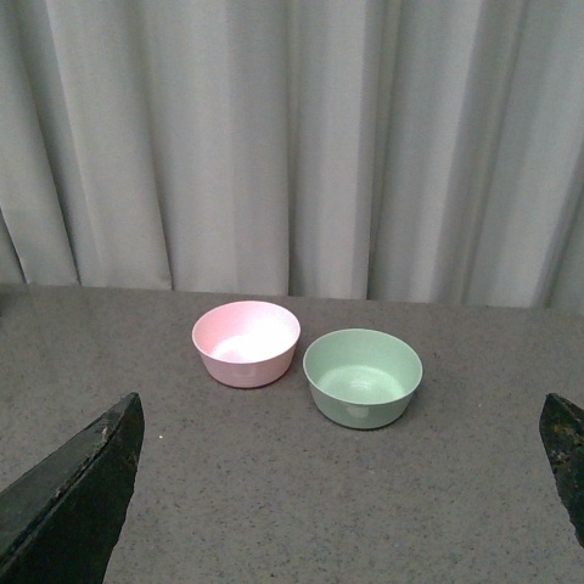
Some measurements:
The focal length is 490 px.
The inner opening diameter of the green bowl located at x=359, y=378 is 4.4 inches.
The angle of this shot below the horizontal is 29 deg.
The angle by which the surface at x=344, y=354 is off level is 66 deg.
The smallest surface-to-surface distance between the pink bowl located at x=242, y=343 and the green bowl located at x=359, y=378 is 0.5 inches.
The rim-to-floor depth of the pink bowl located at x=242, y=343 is 1.8 inches.
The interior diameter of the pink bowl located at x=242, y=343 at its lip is 4.7 inches.
